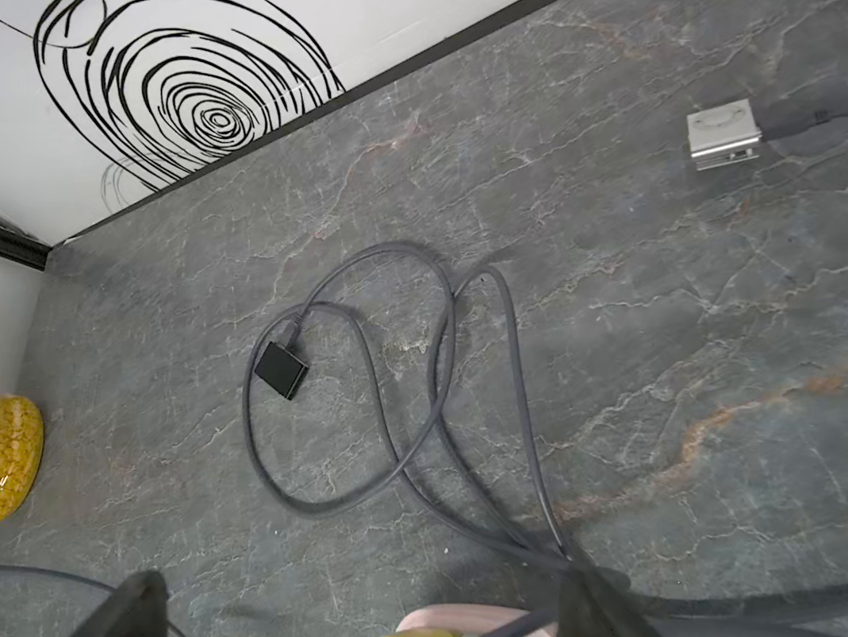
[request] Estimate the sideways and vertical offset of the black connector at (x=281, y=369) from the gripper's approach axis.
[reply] left 0.068 m, down 0.148 m
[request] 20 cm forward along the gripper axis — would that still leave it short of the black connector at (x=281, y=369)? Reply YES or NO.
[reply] YES
